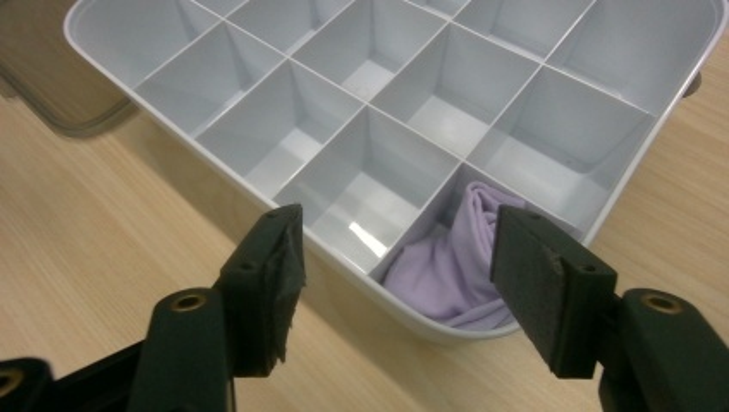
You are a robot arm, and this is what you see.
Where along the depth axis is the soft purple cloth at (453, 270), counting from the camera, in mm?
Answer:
175 mm
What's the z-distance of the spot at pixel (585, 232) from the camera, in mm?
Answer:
152 mm
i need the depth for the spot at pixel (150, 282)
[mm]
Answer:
231 mm
